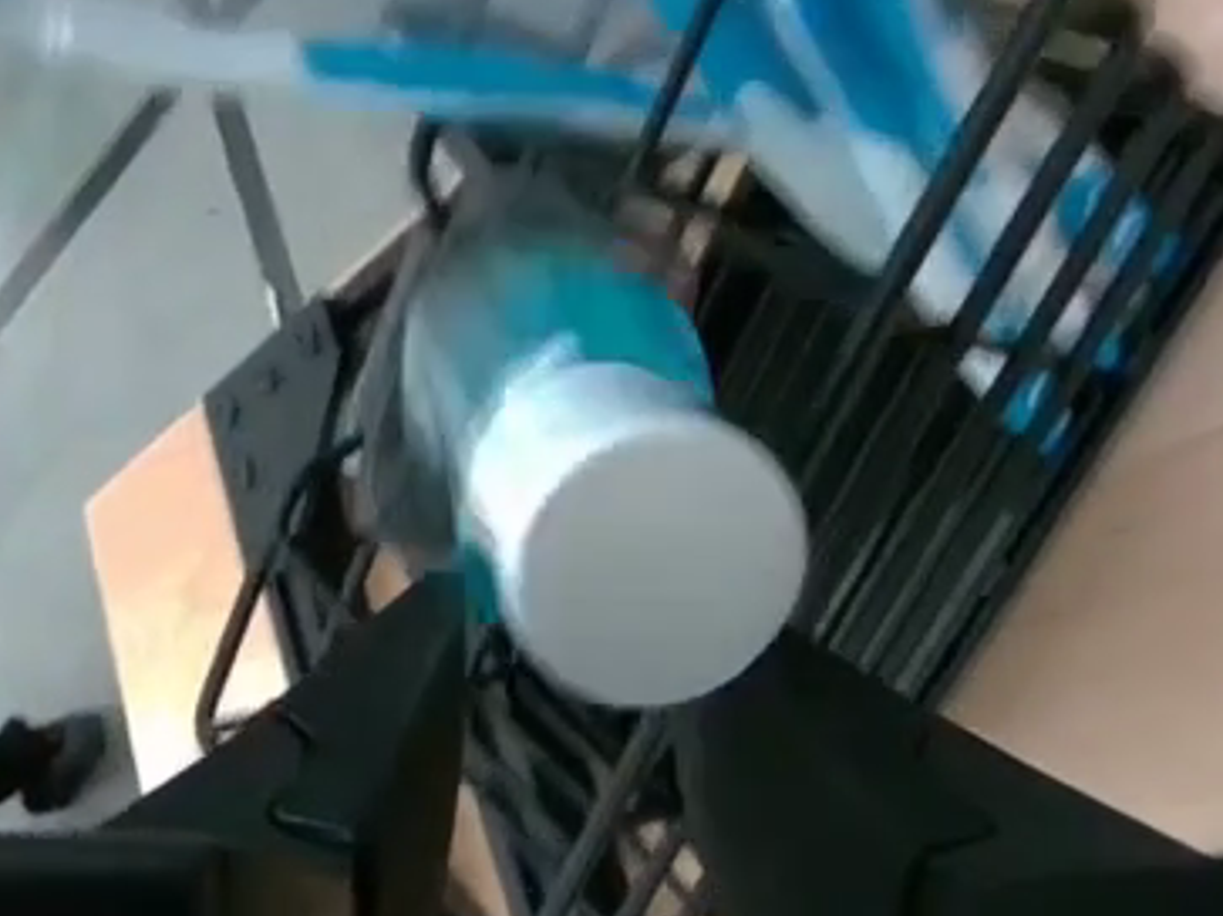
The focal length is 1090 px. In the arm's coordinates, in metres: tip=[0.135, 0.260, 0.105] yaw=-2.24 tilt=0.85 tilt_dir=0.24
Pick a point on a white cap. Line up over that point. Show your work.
White cap: at (638, 543)
Going straight down, the gripper lands at: (924, 599)
Gap right in the picture ≈ 0.026 m (measured parallel to the ground, though from here the point appears left of the landing spot)
Gap up in the picture ≈ 0.008 m
Picture right, in the arm's axes = (cos(yaw), sin(yaw)) = (cos(-2.24), sin(-2.24)) = (-0.620, -0.784)
Picture up, in the arm's axes = (-sin(yaw), cos(yaw)) = (0.784, -0.620)
Move = gap right * picture right + gap up * picture up = 0.026 * (-0.620, -0.784) + 0.008 * (0.784, -0.620) = (-0.010, -0.025) m
Target = tip + move = (0.135, 0.260) + (-0.010, -0.025) = (0.125, 0.235) m
Length of the move = sqrt((-0.010)^2 + (-0.025)^2) = 0.027 m
Lined up before the move (within 0.02 m)? 0.027 >= 0.02, so no
